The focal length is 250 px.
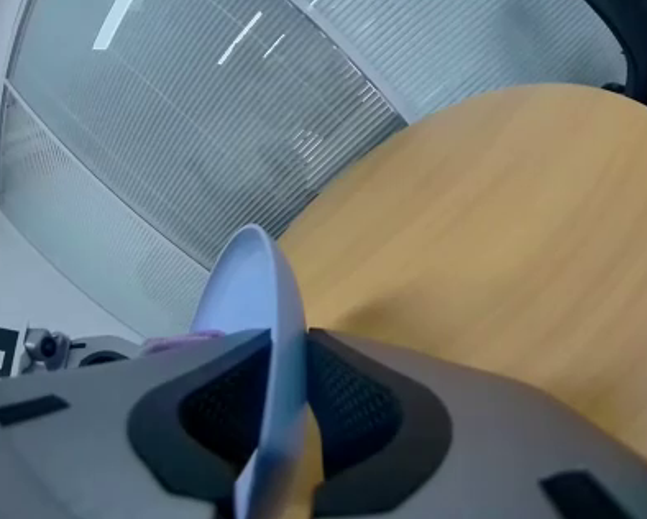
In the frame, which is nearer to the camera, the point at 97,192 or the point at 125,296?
the point at 97,192

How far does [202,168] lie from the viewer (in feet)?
2.76

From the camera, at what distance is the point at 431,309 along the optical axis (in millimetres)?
275

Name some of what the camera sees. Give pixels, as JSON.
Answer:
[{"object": "plate", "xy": [286, 365]}]

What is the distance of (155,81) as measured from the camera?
0.62 meters

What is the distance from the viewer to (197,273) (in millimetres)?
1175

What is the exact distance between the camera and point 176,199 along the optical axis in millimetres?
927

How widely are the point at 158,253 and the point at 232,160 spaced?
2.194 feet

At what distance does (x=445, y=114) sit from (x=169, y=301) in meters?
1.59

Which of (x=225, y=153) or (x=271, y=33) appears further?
(x=225, y=153)

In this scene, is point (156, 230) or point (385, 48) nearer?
point (385, 48)

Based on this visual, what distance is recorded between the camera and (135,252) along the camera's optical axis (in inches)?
43.51

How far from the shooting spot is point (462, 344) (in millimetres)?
225

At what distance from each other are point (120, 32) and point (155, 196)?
0.69 metres

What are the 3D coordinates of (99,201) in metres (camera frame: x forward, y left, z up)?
(0.916, 1.098, 0.240)

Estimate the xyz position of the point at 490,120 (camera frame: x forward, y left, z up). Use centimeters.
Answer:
(36.7, -31.5, 24.0)

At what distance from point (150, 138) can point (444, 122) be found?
1016 mm

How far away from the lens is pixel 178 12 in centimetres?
47.4
